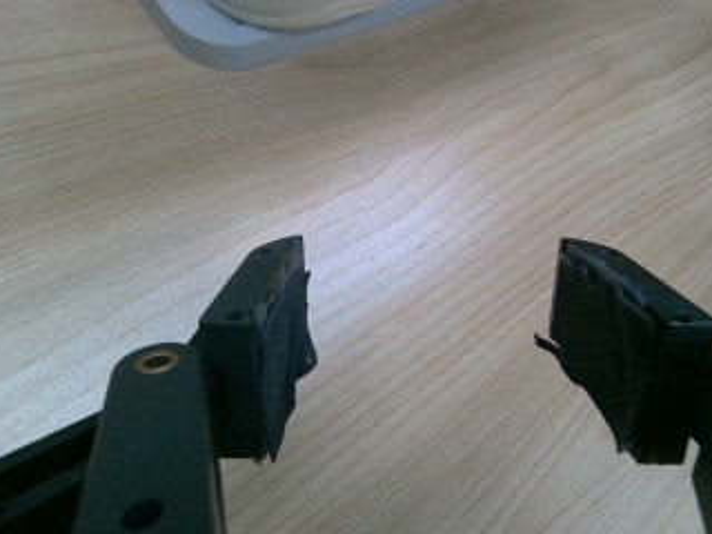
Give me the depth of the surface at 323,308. about 15.9 cm
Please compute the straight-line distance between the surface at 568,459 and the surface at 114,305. about 15.4 cm
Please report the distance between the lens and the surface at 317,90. about 19.5 cm
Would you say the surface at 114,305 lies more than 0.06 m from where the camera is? yes
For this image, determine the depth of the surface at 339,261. about 16.7 cm
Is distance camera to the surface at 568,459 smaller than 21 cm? yes
